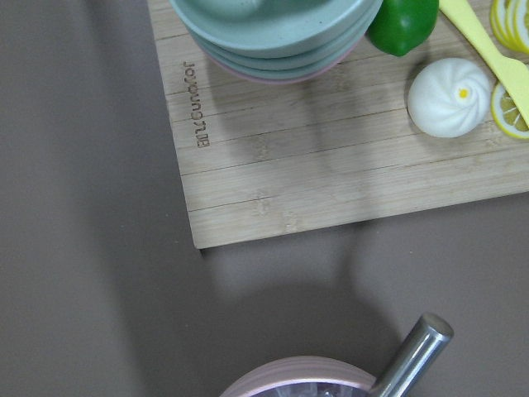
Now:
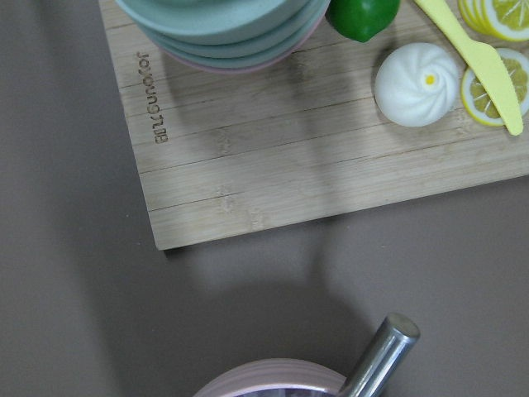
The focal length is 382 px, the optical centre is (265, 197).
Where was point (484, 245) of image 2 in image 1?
[510, 254]
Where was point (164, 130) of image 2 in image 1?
[206, 135]
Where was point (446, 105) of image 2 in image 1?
[478, 118]
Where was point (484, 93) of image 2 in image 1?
[514, 107]
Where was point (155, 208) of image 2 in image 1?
[195, 209]
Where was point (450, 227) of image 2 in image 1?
[476, 235]
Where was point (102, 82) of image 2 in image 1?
[149, 89]
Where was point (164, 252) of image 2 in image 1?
[201, 251]
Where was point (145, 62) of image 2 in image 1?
[191, 71]
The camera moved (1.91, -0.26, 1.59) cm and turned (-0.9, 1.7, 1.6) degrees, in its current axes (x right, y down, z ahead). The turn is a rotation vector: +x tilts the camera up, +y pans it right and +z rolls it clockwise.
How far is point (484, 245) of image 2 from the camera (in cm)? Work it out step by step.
Match in image 1: (510, 254)
Lens distortion: small
Corrected for the turn = (510, 254) rotated by (0.9, -1.7, -1.6) degrees = (495, 240)
Parallax in x = 495 − 484 = 11 px
Pixels from centre = 495 − 265 = 230 px
Depth = (focal length × move right − pixels from centre × move ahead) / parallax = (382 × 1.91 − 230 × 1.59) / 11 = (729.62 − 365.7) / 11 = 363.92 / 11 = 33.1 cm
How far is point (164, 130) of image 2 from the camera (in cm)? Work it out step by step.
Match in image 1: (206, 135)
Lens distortion: small
Corrected for the turn = (206, 135) rotated by (0.9, -1.7, -1.6) degrees = (192, 130)
Parallax in x = 192 − 164 = 28 px
Pixels from centre = 192 − 265 = -73 px
Depth = (focal length × move right − pixels from centre × move ahead) / parallax = (382 × 1.91 − (-73) × 1.59) / 28 = (729.62 − (-116.07)) / 28 = 845.69 / 28 = 30.2 cm
